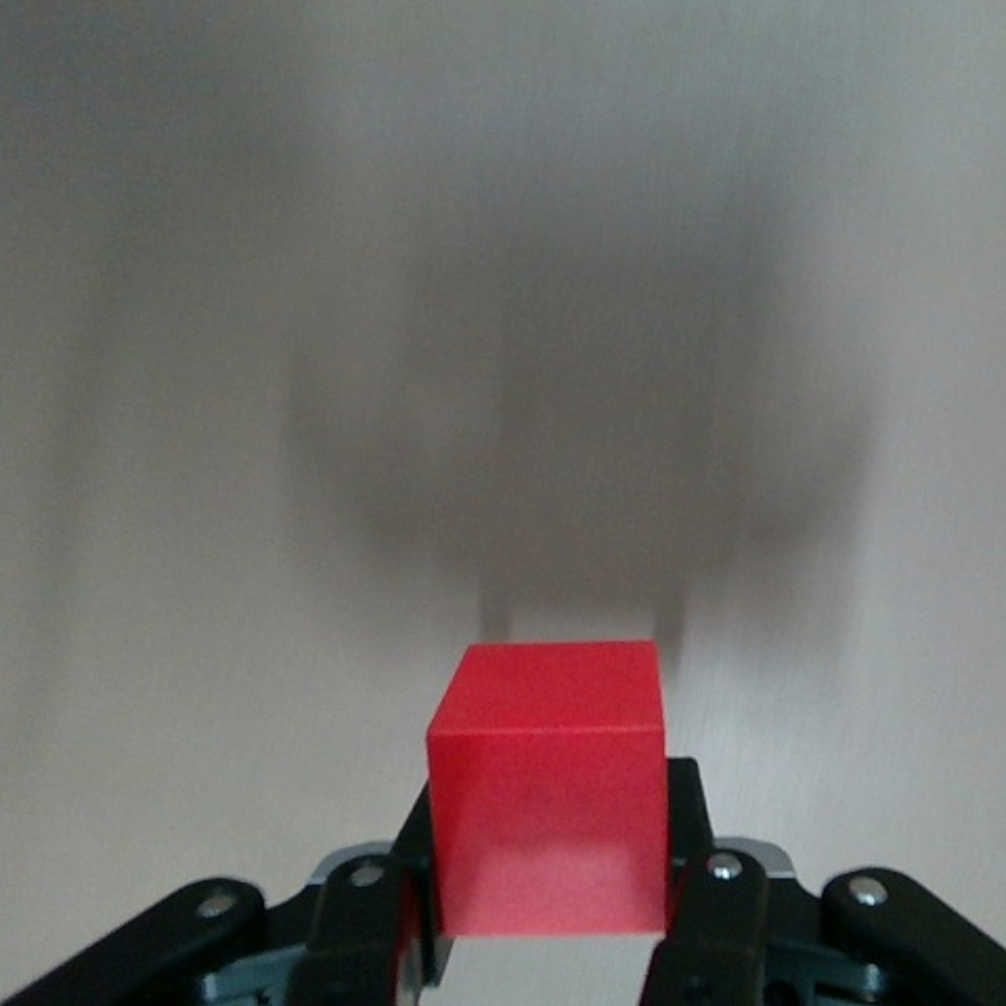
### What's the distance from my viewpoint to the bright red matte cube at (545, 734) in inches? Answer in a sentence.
It's 5 inches away.

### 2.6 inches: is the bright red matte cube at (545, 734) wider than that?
No.

